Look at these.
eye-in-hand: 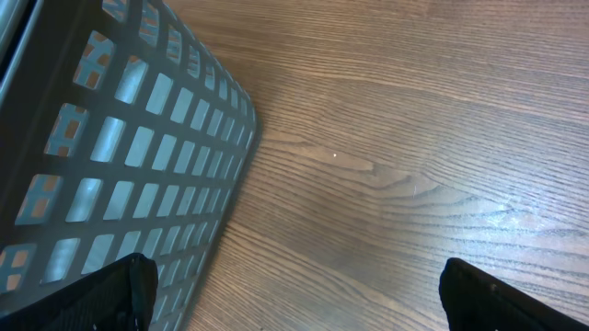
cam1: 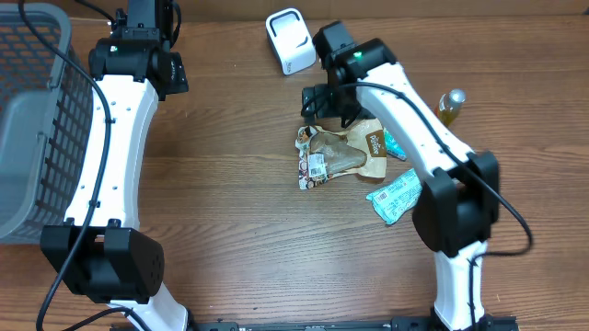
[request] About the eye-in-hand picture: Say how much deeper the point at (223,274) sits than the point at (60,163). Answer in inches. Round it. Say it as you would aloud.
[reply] Eight inches
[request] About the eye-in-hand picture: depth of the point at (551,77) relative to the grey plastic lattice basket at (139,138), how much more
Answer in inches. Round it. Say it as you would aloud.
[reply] Four inches
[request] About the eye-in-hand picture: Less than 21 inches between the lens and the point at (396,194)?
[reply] Yes
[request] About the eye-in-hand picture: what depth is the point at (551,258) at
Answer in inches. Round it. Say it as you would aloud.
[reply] Ten inches
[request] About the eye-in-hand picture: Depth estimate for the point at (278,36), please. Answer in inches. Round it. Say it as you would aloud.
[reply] Fifteen inches
